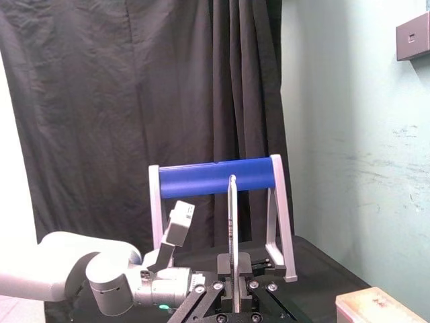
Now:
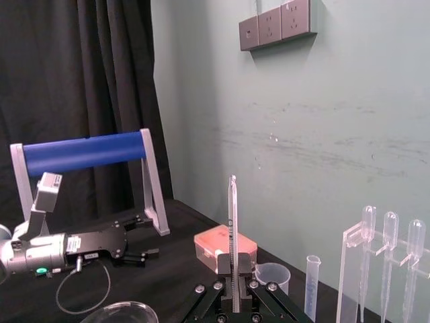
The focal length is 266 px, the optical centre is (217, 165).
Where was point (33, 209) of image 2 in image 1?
[164, 241]
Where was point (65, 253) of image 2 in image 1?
[188, 293]
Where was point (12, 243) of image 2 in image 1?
[141, 272]
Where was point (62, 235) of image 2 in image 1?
[187, 270]
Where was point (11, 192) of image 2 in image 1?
[145, 206]
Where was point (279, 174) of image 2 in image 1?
out of view
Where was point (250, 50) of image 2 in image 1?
[412, 59]
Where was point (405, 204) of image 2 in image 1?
out of view
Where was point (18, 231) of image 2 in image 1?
[147, 259]
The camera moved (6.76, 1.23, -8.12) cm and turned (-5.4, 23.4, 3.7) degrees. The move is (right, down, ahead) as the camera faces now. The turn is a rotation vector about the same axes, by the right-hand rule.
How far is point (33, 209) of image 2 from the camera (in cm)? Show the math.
Same point in image 1: (164, 241)
Lens distortion: small
With the camera's turn undone = (164, 241) rotated by (5.4, -23.4, -3.7) degrees = (42, 233)
Disparity in y = 233 − 209 = 24 px
Pixels from centre = 233 − 165 = 68 px
Depth = (focal length × move down − pixels from centre × move ahead) / disparity = (266 × 1.23 − 68 × (-8.12)) / 24 = (327.18 − (-552.16)) / 24 = 879.34 / 24 = 36.6 cm
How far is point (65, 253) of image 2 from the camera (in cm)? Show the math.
Same point in image 1: (188, 293)
Lens distortion: small
With the camera's turn undone = (188, 293) rotated by (5.4, -23.4, -3.7) degrees = (79, 283)
Disparity in y = 283 − 253 = 30 px
Pixels from centre = 283 − 165 = 118 px
Depth = (focal length × move down − pixels from centre × move ahead) / disparity = (266 × 1.23 − 118 × (-8.12)) / 30 = (327.18 − (-958.16)) / 30 = 1285.34 / 30 = 42.8 cm
